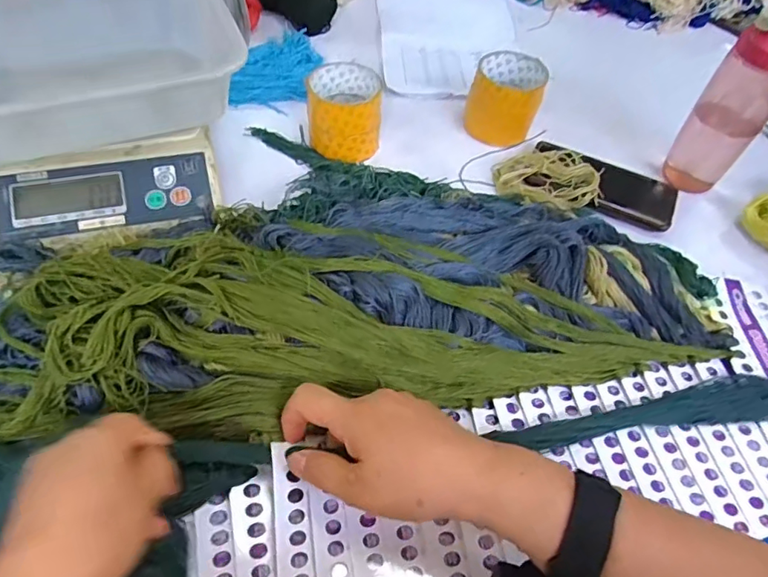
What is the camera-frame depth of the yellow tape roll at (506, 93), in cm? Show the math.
Edges: (519, 52), (488, 145)
Real size across the view ≈ 12.0 cm
Size in pixels = √((519 − 488)² + (145 − 52)²) = 98 px
Focal length ≈ 530 px
Distance from the camera = focal length × real size / size in pixels = 530 × 12.0 / 98 = 64.9 cm
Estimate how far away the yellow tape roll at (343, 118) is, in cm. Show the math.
Edges: (343, 61), (343, 162)
Real size across the view ≈ 11.3 cm
Size in pixels = 162 − 61 = 101 px
Distance from the camera = focal length × real size / size in pixels = 530 × 11.3 / 101 = 59.3 cm
